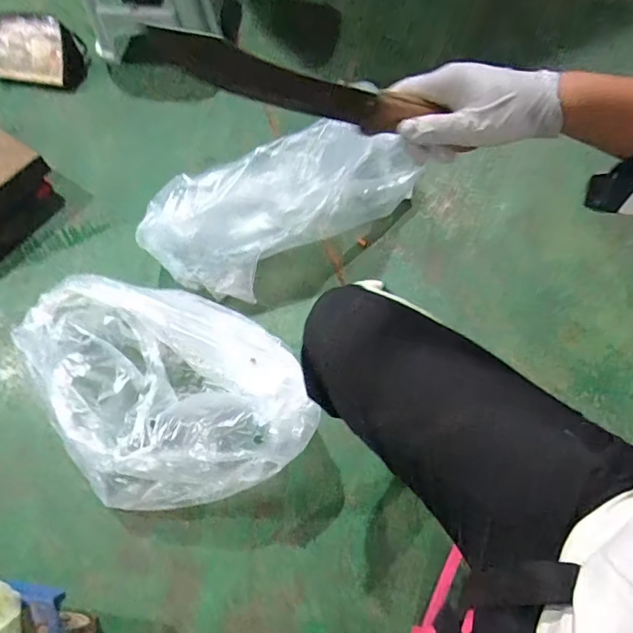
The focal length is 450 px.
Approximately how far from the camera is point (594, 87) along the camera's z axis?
0.340 meters

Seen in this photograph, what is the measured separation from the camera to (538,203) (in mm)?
1153

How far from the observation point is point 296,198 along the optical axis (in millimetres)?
947

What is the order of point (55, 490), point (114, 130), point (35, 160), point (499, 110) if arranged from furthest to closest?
point (114, 130) → point (35, 160) → point (55, 490) → point (499, 110)

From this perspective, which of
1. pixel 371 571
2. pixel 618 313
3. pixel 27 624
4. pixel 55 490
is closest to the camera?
pixel 27 624

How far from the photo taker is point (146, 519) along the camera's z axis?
33.60 inches

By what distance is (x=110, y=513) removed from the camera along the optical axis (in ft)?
2.818

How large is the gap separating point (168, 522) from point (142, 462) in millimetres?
185

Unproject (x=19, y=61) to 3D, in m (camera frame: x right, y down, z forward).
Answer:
(-0.896, -0.768, 1.364)

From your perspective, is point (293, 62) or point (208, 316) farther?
point (293, 62)

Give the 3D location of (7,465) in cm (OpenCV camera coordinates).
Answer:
(-63.2, 30.5, 92.6)

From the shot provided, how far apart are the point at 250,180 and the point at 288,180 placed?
0.075 m

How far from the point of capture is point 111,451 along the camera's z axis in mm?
753

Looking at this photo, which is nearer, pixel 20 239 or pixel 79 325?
pixel 79 325

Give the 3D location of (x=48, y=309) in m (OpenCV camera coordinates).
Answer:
(-0.560, -0.015, 0.945)

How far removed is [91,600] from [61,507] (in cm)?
18.1

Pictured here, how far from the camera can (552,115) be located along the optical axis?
0.341 metres

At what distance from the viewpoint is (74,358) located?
2.692ft

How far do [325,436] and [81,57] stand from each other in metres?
1.361

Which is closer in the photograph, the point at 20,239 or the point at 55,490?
the point at 55,490

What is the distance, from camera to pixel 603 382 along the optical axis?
94.4 cm

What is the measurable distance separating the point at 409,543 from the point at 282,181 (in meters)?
0.721

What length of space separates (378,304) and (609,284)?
78.9cm
